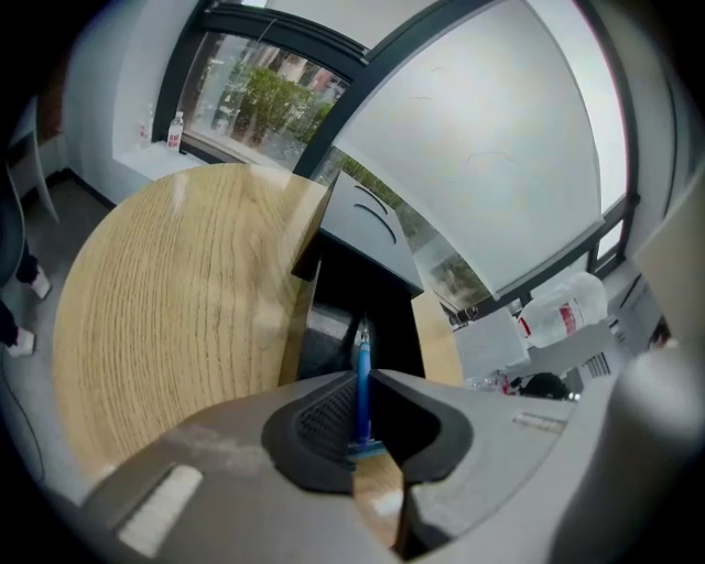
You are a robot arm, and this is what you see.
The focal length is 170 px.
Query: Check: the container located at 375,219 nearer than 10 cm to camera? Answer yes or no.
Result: no
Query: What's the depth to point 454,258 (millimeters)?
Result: roughly 980 mm
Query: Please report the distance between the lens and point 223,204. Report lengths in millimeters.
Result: roughly 172 mm
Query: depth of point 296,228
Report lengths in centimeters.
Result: roughly 23.8 cm
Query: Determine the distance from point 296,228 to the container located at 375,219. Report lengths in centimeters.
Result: roughly 11.9 cm
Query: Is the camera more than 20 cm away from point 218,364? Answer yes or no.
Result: no
